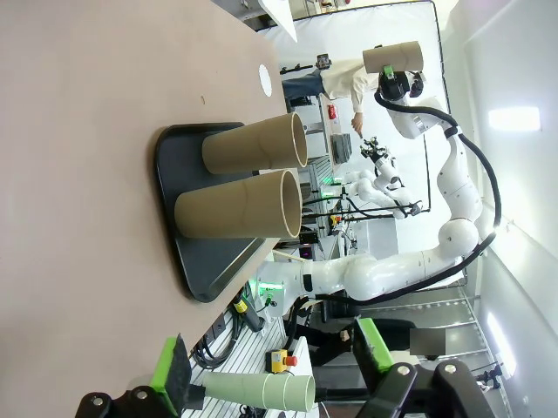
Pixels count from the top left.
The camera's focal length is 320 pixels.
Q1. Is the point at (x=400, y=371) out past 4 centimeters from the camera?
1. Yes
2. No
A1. 1

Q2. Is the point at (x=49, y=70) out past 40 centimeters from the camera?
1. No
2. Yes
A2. 1

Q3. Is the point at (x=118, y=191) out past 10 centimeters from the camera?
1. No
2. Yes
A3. 2

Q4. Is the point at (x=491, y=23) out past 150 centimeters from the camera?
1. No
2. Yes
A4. 2

